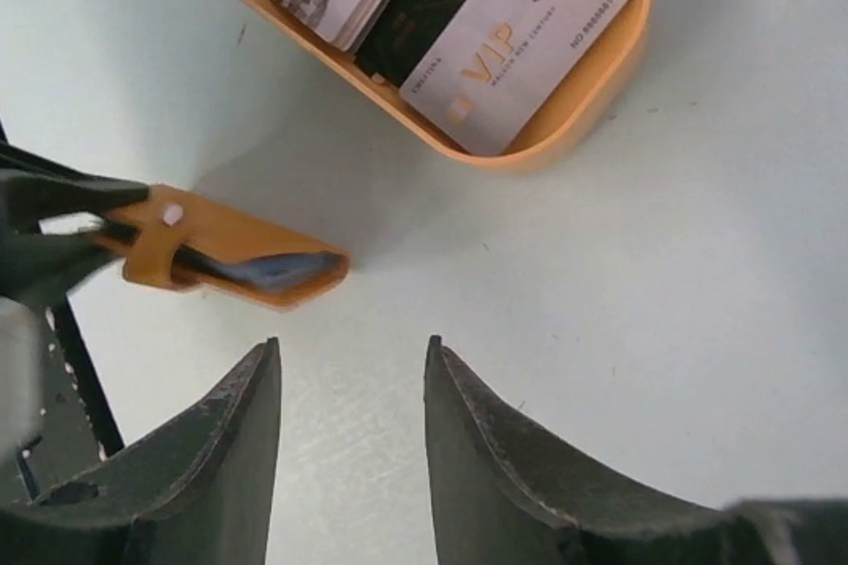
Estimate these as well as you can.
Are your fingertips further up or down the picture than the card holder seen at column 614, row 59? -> down
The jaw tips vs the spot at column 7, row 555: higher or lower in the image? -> higher
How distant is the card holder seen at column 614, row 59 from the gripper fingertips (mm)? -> 172
